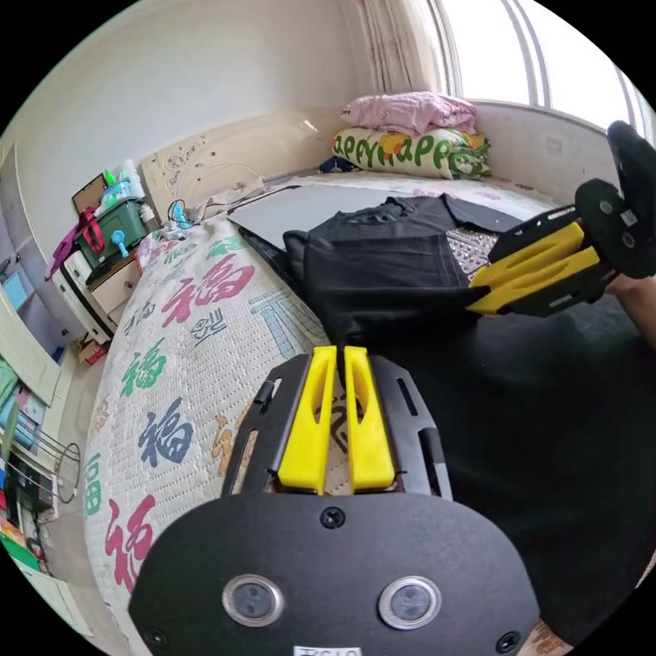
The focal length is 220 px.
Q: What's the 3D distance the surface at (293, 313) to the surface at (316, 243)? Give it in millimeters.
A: 191 mm.
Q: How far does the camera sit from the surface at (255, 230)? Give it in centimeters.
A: 78.0 cm.
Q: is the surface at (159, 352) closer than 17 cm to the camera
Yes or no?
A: No.
